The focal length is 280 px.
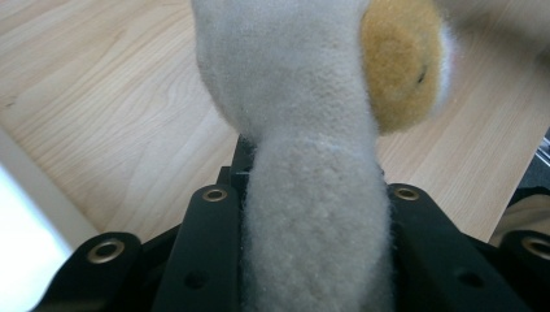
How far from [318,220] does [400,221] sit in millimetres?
22

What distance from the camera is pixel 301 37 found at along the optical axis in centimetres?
7.3

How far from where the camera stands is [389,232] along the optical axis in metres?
0.07

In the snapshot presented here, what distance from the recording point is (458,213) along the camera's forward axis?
239 mm

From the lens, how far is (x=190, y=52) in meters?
0.25

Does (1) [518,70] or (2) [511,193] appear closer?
(2) [511,193]

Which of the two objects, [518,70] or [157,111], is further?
[518,70]

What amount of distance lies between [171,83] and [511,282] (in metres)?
0.24

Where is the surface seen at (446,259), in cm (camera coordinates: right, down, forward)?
(3.5, 2.1, 5.6)

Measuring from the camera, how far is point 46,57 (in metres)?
0.23

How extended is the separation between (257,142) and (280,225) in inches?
1.12

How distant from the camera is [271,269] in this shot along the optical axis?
0.06 metres

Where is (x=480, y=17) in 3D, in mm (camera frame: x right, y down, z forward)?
(235, -159, 320)

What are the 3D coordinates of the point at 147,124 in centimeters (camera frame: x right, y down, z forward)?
(-10.2, -2.6, 22.4)

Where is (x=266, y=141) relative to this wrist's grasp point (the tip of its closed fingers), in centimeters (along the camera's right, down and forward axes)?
(-0.7, 0.1, -3.0)

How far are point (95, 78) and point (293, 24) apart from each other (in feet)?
0.72

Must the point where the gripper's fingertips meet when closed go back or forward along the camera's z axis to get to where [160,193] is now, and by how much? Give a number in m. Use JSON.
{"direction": "forward", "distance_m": 0.102}

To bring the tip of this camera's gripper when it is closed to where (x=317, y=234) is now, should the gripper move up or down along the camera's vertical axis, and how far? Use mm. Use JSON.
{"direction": "down", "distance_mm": 22}

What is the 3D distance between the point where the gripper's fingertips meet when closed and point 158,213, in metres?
0.14

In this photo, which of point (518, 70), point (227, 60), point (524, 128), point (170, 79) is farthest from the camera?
point (518, 70)

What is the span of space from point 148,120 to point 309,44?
0.19 metres

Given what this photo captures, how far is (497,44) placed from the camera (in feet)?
1.01

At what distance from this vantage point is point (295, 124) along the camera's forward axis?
0.235 ft

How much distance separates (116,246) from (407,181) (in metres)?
0.23

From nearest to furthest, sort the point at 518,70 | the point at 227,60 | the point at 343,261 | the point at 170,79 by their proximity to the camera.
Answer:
the point at 343,261 < the point at 227,60 < the point at 170,79 < the point at 518,70

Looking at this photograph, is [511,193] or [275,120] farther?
[511,193]

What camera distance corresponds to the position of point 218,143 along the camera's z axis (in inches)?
8.97
